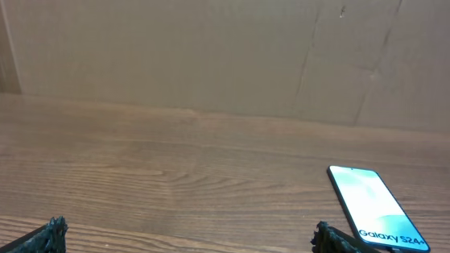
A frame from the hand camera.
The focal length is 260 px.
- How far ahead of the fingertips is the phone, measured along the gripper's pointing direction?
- ~0.175 meters
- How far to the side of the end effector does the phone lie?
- 0.233 meters right
